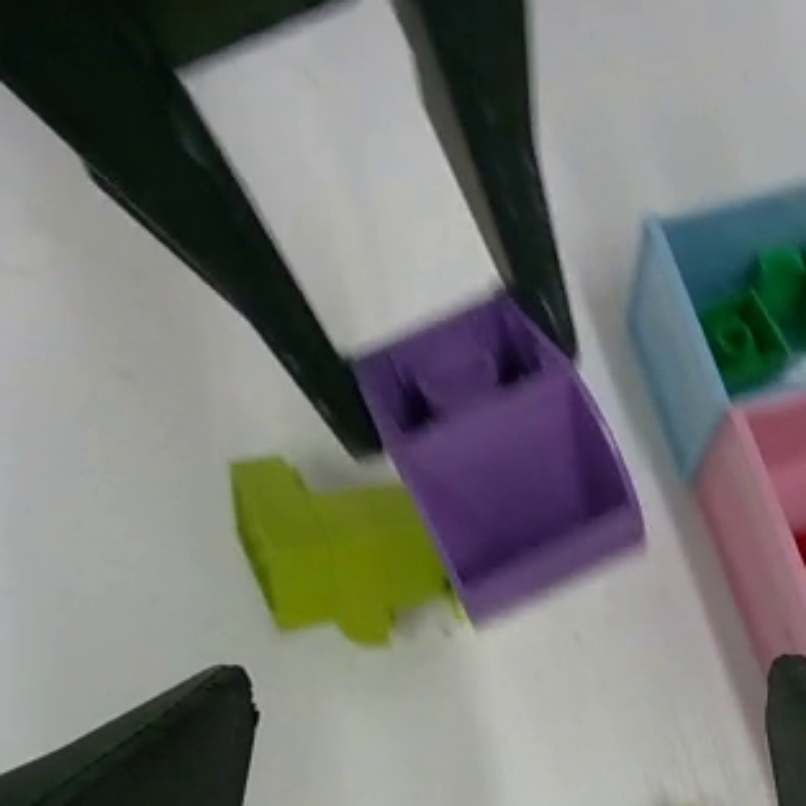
Prompt: If the larger lime-yellow brick at (334, 555) should be pushed toward the purple brick at (501, 445), do the fingers go on its left or right side in the camera image?
A. left B. right
Response: A

Prompt: For an arm entering from the right edge of the camera's view, which of the larger lime-yellow brick at (334, 555) or the purple brick at (501, 445) is first in line?
A. the purple brick B. the larger lime-yellow brick
Response: A

